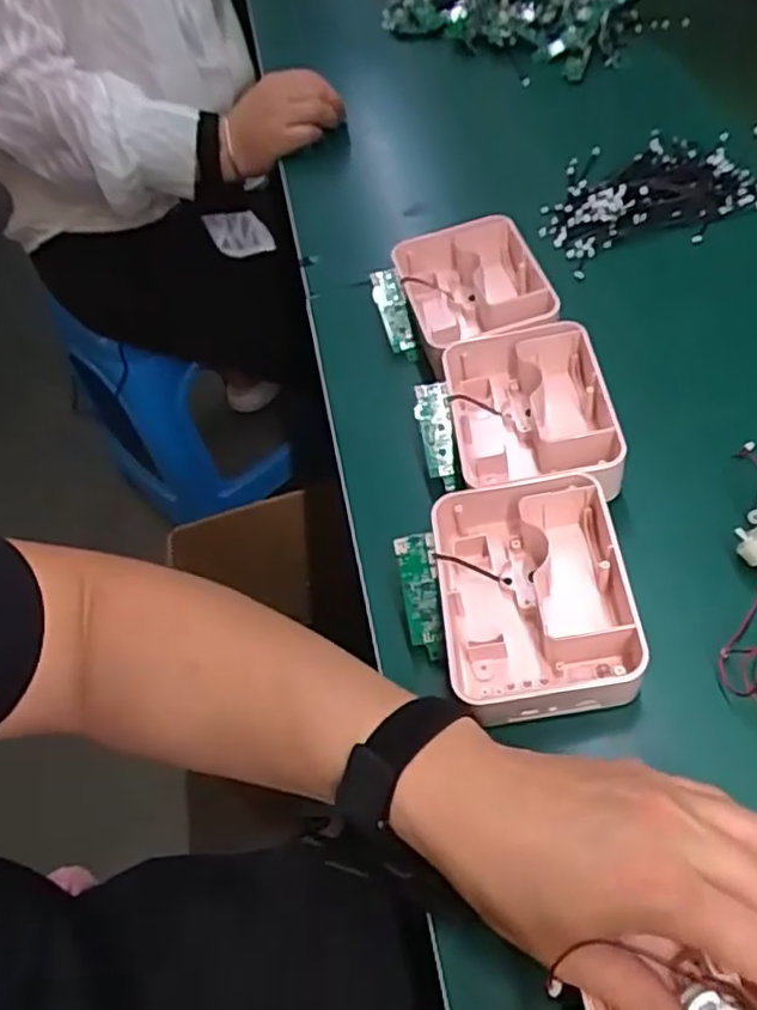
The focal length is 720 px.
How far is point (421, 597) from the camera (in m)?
0.401
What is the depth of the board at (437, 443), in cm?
47.3
